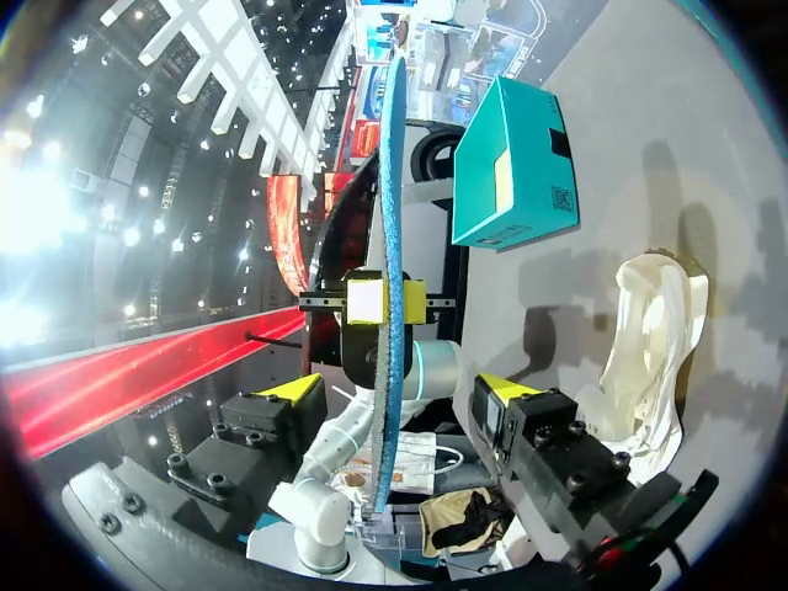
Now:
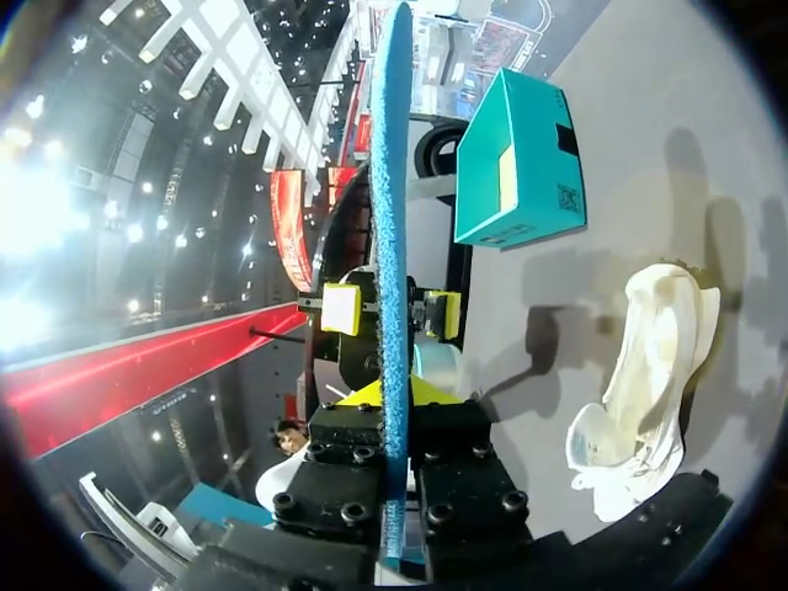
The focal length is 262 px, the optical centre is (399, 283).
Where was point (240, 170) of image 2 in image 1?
[237, 175]
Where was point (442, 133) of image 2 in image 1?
[438, 138]
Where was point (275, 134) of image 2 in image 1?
[271, 140]
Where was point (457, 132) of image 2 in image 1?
[453, 137]
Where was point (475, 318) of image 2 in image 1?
[473, 319]
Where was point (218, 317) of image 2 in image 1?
[214, 321]
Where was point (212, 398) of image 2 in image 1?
[208, 403]
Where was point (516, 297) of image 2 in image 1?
[513, 297]
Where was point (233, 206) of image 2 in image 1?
[229, 210]
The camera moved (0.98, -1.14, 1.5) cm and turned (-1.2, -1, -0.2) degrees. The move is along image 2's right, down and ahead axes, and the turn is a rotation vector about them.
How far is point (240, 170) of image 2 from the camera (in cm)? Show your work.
In image 1: (237, 175)
Lens distortion: too large to triangulate
Depth: about 527.2 cm
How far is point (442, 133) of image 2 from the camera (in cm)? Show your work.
In image 1: (438, 138)
Lens distortion: too large to triangulate
Depth: about 256.8 cm
